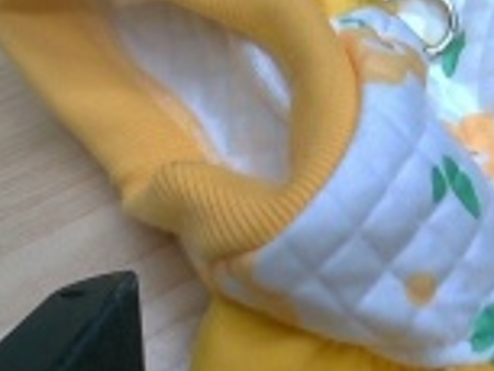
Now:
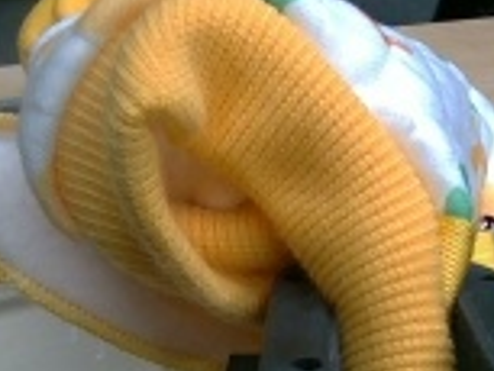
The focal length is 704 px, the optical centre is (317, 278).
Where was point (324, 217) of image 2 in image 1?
moved
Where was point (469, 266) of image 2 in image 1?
moved
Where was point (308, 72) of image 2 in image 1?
moved
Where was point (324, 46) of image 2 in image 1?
moved
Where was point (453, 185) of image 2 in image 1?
moved
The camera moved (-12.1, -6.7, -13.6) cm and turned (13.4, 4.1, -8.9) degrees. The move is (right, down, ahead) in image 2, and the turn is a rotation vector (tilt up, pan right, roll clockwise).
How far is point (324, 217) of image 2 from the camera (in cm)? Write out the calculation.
In image 1: it moved, so can't triangulate
Depth ≈ 8.9 cm
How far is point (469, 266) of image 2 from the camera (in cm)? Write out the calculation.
In image 1: it moved, so can't triangulate
Depth ≈ 9.9 cm
